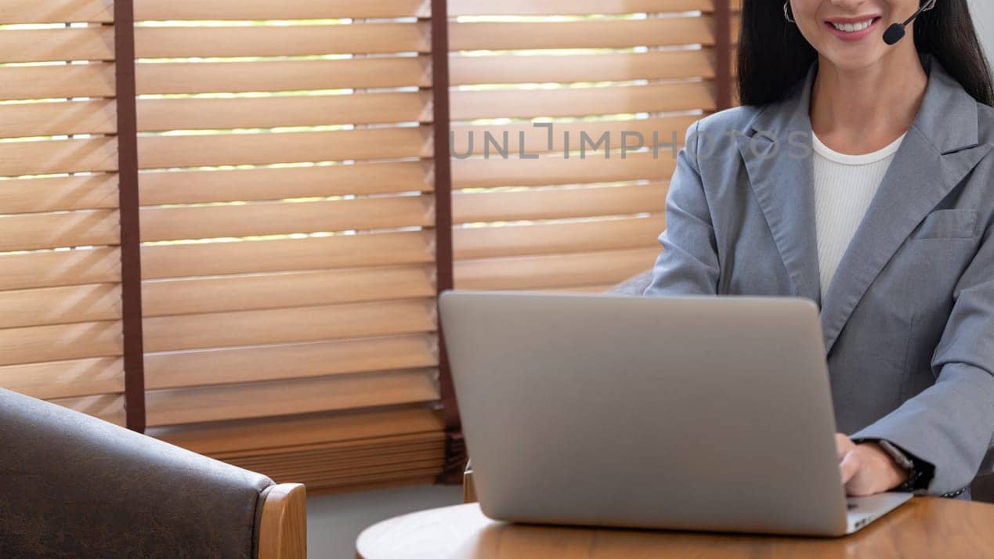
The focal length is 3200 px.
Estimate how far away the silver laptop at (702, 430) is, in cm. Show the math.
Opposite edges: (476, 486), (910, 495)
Physical span ≈ 28.6 cm
Apparent span = √((910 − 476)² + (495 − 486)²) = 434 px
Distance = focal length × physical span ÷ apparent span = 3200 × 28.6 ÷ 434 = 210.9 cm
